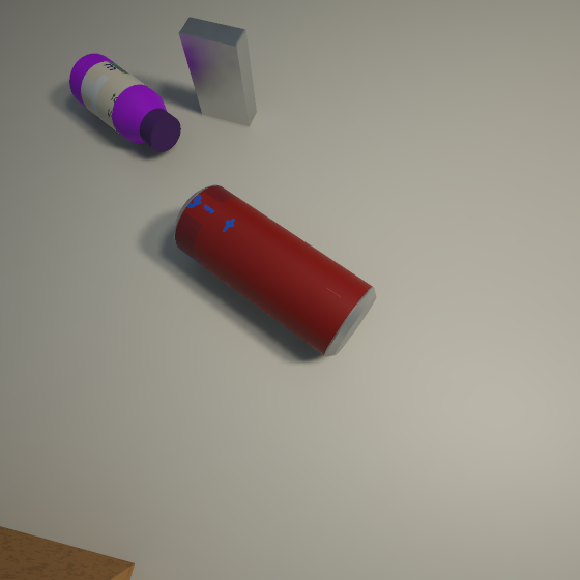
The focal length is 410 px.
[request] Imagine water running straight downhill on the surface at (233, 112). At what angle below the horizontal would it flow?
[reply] 90°
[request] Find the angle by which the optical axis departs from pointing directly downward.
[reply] 22°
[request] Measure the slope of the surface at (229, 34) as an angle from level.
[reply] 0°
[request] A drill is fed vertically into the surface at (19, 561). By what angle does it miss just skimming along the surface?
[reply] 0°
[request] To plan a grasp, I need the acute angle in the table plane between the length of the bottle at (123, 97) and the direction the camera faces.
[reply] 45°
